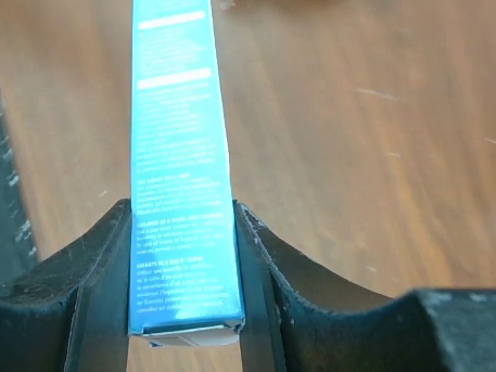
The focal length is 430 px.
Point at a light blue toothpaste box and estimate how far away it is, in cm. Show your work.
Position in the image: (175, 85)
Endpoints: (130, 141), (226, 141)
Apparent size = 226 - 130 = 96 px
Physical size ≈ 3.2 cm
Depth = focal length × physical size / apparent size = 430 × 3.2 / 96 = 14.3 cm
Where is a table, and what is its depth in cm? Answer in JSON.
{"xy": [397, 161], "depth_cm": 39.2}
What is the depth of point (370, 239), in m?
0.386
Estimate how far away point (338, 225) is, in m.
0.386
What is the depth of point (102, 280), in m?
0.082
